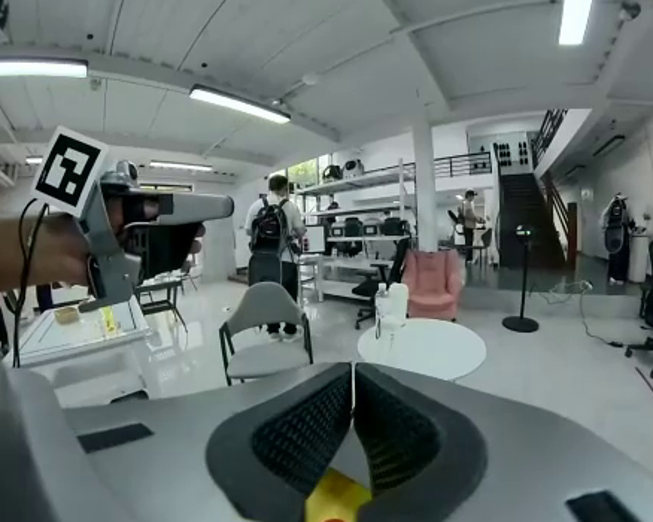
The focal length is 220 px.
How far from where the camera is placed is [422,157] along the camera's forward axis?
8.939 feet

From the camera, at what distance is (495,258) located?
3.798 metres

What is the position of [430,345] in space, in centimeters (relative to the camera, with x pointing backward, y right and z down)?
(-80.9, 40.1, 33.6)

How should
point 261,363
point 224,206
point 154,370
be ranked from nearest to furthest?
point 224,206, point 261,363, point 154,370

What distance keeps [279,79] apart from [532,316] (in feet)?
13.294

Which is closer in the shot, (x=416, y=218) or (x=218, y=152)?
(x=416, y=218)

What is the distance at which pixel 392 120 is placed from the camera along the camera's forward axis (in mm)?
2949

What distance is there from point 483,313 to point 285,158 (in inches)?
182.63

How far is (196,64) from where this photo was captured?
1737mm

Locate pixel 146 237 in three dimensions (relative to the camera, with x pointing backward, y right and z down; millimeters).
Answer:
(-200, -180, -22)

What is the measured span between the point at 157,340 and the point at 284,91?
3.533 meters

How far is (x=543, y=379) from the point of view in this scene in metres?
1.134

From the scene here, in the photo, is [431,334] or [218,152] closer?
[431,334]

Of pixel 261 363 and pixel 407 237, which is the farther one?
pixel 407 237

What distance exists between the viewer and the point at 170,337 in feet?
8.872

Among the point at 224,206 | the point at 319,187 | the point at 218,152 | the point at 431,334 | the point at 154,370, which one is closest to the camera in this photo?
the point at 224,206

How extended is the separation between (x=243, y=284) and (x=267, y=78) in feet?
14.465

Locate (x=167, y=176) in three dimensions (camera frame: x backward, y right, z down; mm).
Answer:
(-5154, -4142, -2121)

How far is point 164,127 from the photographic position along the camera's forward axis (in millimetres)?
2923

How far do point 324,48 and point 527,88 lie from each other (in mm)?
2399

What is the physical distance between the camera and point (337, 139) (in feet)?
11.799

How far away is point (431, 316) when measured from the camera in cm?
201.4

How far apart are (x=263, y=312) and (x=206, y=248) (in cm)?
512.5
